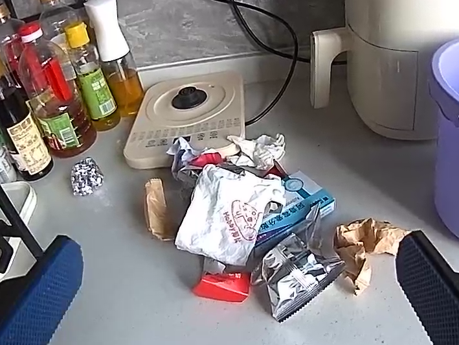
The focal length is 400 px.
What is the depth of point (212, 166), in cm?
40.8
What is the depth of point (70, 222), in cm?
46.7
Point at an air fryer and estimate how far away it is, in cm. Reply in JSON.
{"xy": [419, 25], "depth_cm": 39.5}
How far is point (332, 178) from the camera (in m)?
0.463
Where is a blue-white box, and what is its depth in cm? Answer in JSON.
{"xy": [294, 203], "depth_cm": 40.7}
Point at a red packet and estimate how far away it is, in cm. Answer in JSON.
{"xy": [223, 285], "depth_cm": 33.1}
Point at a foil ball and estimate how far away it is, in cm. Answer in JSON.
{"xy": [88, 176], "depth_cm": 49.6}
